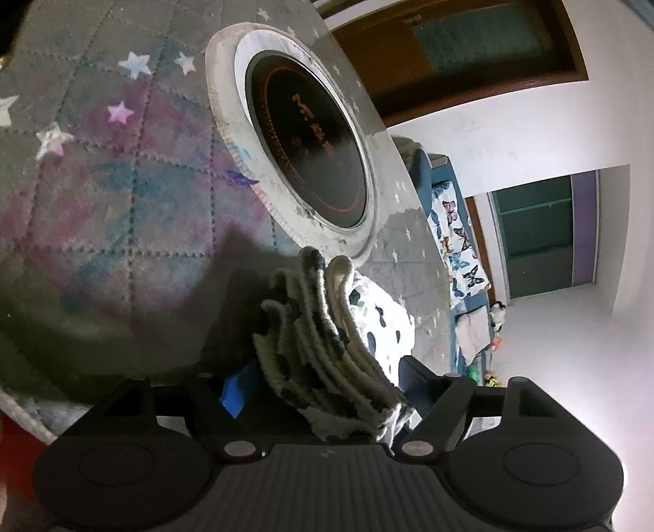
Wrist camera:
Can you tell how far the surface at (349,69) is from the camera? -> 18.9 in
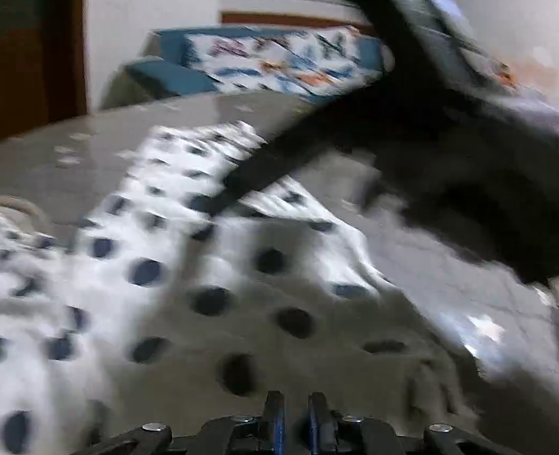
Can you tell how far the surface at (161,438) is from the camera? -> 3.3 in
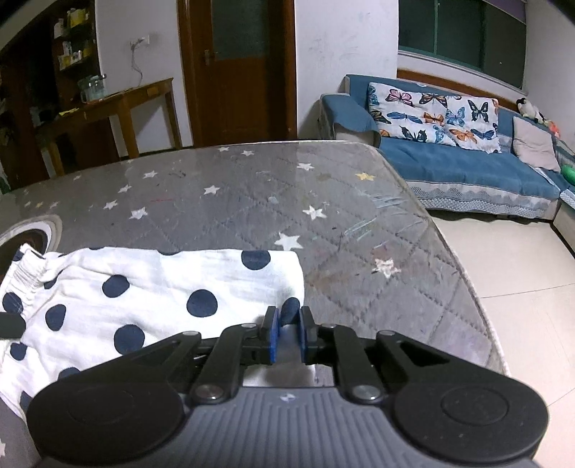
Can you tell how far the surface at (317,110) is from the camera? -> 73.6 in
